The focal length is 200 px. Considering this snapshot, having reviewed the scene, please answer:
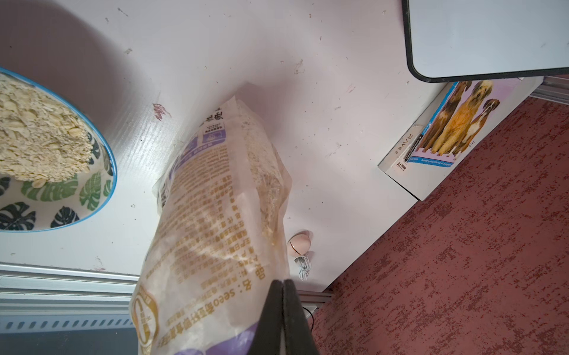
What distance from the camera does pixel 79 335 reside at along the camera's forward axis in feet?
1.03

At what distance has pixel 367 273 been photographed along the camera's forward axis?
0.60 m

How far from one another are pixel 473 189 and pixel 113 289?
76.9cm

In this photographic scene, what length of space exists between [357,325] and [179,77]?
68.9 centimetres

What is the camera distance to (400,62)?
27.1cm

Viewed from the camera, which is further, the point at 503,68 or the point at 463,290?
the point at 463,290

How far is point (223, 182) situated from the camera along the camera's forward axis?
0.12 metres

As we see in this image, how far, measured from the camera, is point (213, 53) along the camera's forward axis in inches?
7.44

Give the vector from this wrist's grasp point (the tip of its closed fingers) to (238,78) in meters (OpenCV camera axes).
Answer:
(-0.045, -0.146, 0.113)

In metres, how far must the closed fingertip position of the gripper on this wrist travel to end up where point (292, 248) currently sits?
0.30

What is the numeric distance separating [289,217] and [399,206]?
0.999 ft

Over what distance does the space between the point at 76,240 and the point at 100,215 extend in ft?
0.15

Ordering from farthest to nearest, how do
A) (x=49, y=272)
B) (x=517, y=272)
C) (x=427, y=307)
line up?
(x=427, y=307) → (x=517, y=272) → (x=49, y=272)

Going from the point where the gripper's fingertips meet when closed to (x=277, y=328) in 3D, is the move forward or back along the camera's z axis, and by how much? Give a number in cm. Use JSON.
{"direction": "back", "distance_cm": 2.9}

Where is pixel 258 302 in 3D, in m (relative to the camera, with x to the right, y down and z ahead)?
(-0.010, 0.052, 0.089)

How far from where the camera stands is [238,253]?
3.86 inches

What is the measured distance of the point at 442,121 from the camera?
1.089 feet

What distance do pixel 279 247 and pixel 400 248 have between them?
582 millimetres

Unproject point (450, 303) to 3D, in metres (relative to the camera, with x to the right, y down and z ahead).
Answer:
(0.384, 0.271, 0.455)

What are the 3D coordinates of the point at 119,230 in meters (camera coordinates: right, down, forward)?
(-0.203, 0.064, 0.250)

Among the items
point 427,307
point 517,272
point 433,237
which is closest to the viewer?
point 517,272

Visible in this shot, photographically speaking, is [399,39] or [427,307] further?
[427,307]

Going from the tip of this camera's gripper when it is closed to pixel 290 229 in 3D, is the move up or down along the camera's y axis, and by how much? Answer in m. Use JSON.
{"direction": "down", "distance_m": 0.044}

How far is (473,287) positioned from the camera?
43.9cm

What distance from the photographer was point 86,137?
17.7cm

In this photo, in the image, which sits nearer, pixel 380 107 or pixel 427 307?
pixel 380 107

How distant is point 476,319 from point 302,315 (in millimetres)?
582
